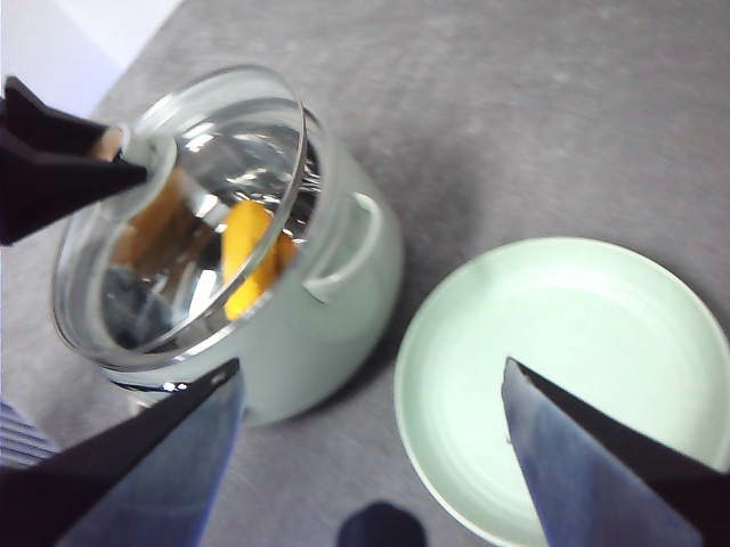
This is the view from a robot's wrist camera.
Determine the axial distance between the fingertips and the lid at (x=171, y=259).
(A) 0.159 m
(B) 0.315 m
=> (B) 0.315 m
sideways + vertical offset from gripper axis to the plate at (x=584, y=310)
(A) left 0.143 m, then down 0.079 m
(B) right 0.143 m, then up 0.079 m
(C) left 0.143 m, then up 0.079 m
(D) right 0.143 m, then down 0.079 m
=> (D) right 0.143 m, then down 0.079 m
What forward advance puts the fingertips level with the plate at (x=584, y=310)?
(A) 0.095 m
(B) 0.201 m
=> (B) 0.201 m
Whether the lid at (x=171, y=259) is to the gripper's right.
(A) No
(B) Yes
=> (A) No
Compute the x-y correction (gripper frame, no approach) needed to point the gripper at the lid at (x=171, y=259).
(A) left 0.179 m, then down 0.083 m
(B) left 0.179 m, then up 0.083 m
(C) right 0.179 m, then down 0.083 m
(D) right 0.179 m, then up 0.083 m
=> (A) left 0.179 m, then down 0.083 m
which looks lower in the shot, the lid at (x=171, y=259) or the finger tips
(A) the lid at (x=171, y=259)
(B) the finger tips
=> (B) the finger tips
